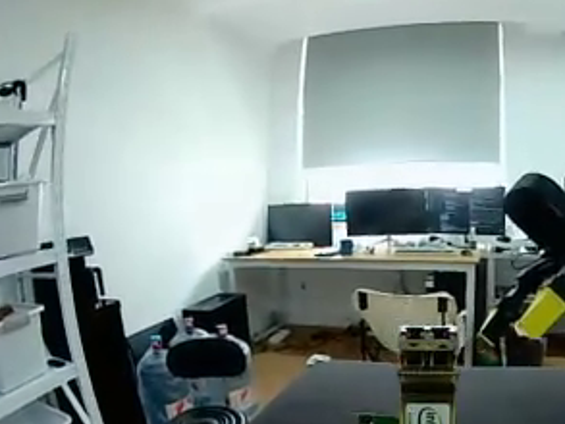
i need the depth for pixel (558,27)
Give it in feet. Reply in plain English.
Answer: About 8.1 feet.
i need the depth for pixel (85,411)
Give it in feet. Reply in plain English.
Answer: About 4.7 feet.
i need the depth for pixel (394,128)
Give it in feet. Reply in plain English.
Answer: About 10.2 feet.
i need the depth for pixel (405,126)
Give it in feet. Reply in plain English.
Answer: About 10.1 feet.
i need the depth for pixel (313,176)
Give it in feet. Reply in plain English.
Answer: About 11.5 feet.
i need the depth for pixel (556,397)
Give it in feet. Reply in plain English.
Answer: About 1.5 feet.
